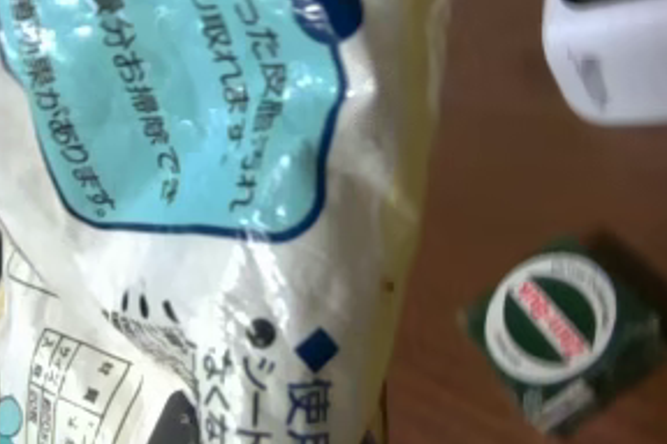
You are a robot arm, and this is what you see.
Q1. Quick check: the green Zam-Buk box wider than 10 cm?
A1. no

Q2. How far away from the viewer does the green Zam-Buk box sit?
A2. approx. 30.1 cm

